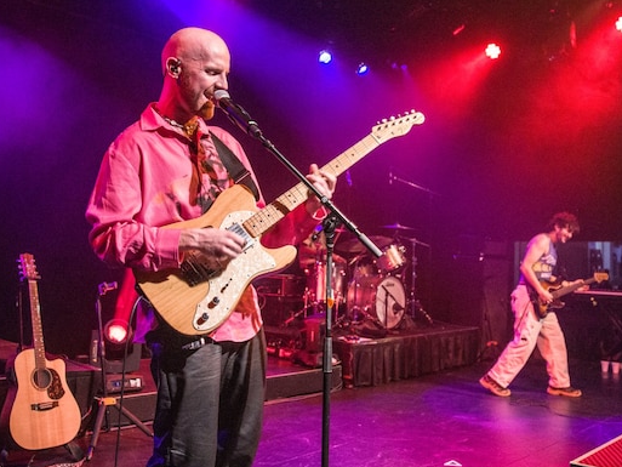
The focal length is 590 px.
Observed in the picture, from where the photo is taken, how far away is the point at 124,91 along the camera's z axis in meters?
8.01

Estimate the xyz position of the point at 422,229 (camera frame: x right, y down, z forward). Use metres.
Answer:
(2.28, -0.07, 12.09)

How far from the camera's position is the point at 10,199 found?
769cm

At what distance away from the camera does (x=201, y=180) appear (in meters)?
2.49

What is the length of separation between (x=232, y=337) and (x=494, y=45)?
363 inches

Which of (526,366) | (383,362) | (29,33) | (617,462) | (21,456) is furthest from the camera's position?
(526,366)

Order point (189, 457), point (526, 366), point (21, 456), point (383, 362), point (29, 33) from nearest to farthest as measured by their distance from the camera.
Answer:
point (189, 457), point (21, 456), point (29, 33), point (383, 362), point (526, 366)

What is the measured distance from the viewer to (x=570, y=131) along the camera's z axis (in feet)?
37.9

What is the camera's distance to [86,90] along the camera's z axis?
774 cm

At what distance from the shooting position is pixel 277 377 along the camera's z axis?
7.17 m

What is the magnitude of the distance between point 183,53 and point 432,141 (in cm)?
1028

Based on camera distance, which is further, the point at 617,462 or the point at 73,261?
the point at 73,261

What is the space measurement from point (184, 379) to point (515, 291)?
6905 mm

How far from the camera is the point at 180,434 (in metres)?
2.17

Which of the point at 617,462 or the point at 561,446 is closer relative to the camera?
the point at 617,462

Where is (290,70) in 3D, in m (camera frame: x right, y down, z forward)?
(-0.35, -2.73, 9.85)

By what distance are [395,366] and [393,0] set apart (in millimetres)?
5344

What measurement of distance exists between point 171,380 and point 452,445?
4.09 metres

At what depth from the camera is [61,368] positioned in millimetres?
4706

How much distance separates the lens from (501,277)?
11863mm

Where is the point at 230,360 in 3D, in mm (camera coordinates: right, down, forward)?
(-328, 520, 2382)

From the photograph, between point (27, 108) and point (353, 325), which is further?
point (353, 325)

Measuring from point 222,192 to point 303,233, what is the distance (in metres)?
0.44
